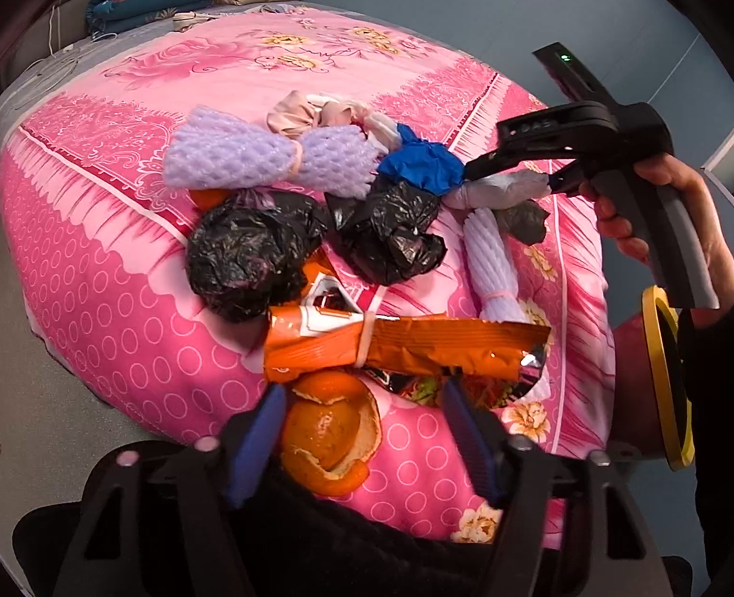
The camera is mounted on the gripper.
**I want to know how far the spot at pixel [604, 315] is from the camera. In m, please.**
Approximately 0.280m.

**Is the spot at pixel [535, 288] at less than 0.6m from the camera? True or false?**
True.

